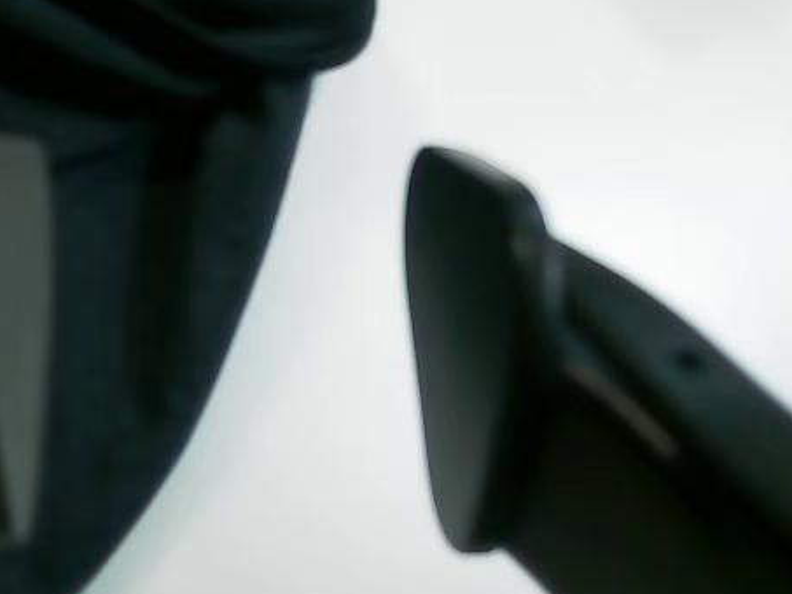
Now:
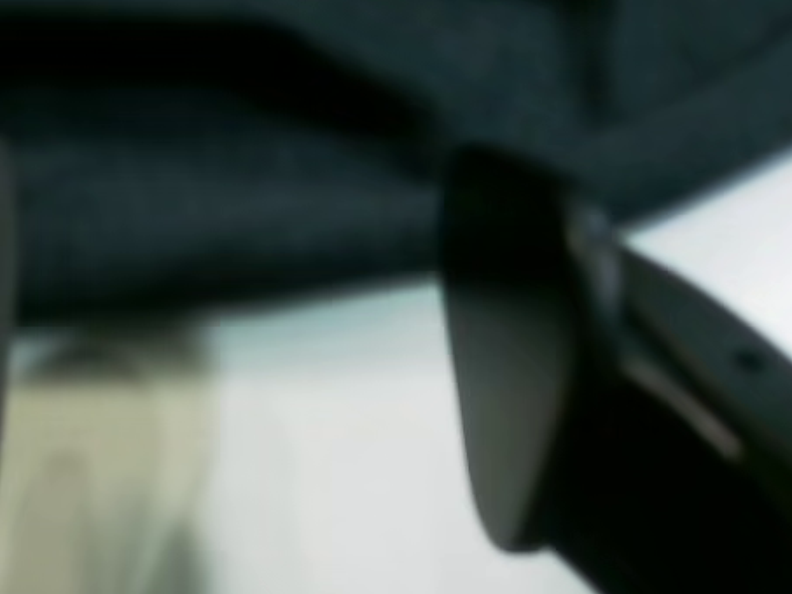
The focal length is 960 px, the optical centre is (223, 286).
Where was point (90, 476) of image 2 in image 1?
out of view
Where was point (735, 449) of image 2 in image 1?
on the gripper
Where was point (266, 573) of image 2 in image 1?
out of view
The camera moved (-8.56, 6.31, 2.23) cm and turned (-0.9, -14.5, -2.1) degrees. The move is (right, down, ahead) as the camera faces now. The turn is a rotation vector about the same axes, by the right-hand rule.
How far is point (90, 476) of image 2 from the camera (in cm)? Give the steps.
Same point in image 1: out of view, so can't triangulate
Depth by eye ≈ 14.2 cm
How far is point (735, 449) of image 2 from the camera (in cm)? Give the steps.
Same point in image 1: it moves with the camera, so can't triangulate
Depth by eye ≈ 6.6 cm
